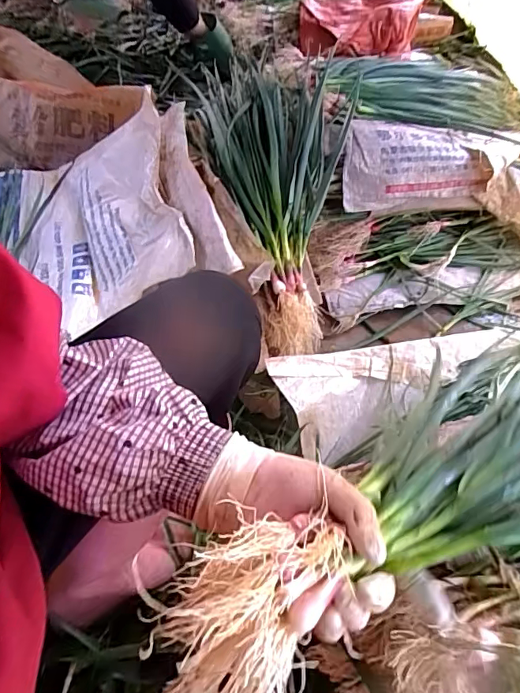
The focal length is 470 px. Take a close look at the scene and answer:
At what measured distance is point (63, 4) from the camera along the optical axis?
151.0 centimetres

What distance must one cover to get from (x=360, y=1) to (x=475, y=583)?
1.532 metres

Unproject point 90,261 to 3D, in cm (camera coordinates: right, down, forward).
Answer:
(-34.7, -17.8, 96.7)

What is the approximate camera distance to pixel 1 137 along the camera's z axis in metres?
1.200

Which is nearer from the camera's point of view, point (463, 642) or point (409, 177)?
point (463, 642)

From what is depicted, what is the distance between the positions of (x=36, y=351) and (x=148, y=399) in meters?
0.083

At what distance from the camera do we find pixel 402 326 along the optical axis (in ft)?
3.003

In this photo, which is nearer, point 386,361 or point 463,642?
point 463,642

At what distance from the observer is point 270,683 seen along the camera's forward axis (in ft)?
0.891

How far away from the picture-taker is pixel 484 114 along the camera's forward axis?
1019 millimetres

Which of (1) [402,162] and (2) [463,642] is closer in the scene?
(2) [463,642]

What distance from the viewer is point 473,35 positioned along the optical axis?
1.427 meters

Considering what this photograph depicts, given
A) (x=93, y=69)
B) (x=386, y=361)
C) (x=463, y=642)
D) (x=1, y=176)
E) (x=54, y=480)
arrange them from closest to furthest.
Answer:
(x=54, y=480) < (x=463, y=642) < (x=386, y=361) < (x=1, y=176) < (x=93, y=69)

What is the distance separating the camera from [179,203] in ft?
2.891

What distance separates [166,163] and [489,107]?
0.770 m

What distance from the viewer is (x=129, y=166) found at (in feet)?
3.325

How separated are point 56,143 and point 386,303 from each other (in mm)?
912

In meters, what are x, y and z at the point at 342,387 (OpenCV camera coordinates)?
(0.147, 0.070, 0.827)

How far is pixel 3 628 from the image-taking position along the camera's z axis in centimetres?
35.7

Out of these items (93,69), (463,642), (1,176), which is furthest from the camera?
(93,69)

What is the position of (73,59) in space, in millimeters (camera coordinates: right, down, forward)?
(-540, -835, 1312)

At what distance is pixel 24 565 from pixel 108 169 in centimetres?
88.1

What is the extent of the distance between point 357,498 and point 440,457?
101mm
